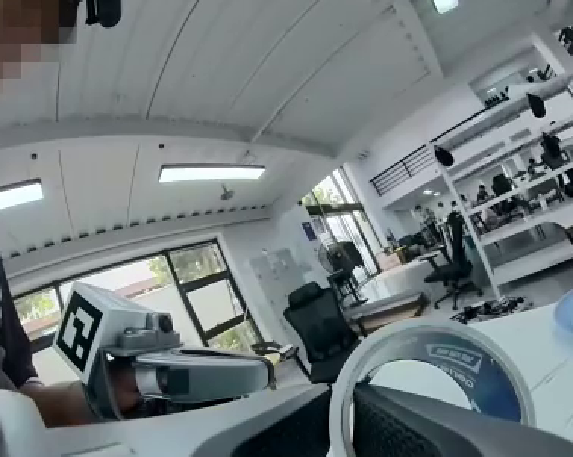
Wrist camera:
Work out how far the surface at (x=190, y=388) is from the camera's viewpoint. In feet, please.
Looking through the camera, the surface at (x=190, y=388) is about 0.5 ft away.
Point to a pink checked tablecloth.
This photo doesn't show any pink checked tablecloth.
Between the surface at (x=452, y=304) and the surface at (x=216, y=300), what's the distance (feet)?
A straight line from the surface at (x=452, y=304) to the surface at (x=216, y=300) would be 12.1 ft long.
